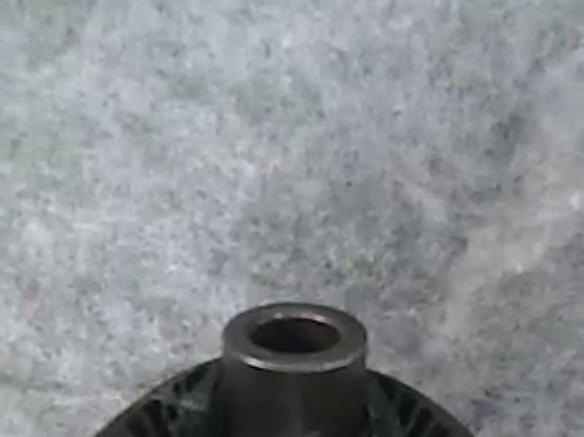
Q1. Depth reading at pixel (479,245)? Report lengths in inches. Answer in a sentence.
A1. The estimated depth of pixel (479,245) from the camera is 5.2 inches.

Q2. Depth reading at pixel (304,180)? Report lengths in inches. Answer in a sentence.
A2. The estimated depth of pixel (304,180) from the camera is 5.2 inches.

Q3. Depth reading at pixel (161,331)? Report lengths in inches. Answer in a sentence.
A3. The estimated depth of pixel (161,331) from the camera is 5.3 inches.

